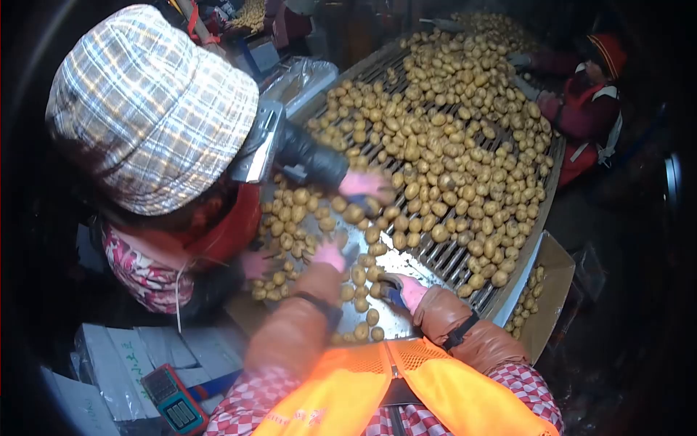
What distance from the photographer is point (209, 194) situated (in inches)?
13.19

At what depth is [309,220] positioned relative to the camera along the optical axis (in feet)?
2.371

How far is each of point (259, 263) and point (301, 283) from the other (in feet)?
0.737

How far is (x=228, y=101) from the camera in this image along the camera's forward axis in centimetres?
17.4

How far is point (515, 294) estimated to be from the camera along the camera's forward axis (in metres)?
0.493

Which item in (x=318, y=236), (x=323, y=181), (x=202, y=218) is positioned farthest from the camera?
(x=318, y=236)

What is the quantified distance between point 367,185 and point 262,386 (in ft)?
1.764

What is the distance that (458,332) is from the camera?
339 millimetres

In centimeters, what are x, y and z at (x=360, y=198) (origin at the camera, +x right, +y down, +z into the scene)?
(5.4, -3.3, 61.4)

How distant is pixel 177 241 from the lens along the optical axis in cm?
31.1

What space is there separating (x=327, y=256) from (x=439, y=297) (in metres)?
0.302

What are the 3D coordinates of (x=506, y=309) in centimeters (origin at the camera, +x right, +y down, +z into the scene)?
(50.3, 30.3, 49.2)

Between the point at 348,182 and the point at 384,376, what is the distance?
487mm

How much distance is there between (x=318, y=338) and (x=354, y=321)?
0.745ft

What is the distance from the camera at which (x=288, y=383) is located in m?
0.239

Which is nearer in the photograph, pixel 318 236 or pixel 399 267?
pixel 399 267

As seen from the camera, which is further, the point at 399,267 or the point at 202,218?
the point at 399,267

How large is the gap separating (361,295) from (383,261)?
0.120 m

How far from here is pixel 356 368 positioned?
275 mm

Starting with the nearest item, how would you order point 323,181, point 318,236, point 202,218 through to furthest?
point 202,218, point 323,181, point 318,236

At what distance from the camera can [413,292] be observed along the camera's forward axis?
0.445 m

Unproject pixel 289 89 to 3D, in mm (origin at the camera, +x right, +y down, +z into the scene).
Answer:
(-270, -635, 1028)
